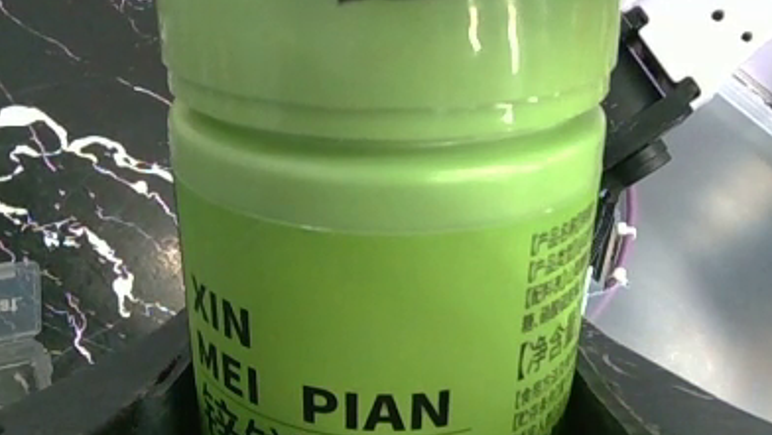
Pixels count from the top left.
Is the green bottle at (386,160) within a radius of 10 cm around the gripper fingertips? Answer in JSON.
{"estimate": true}
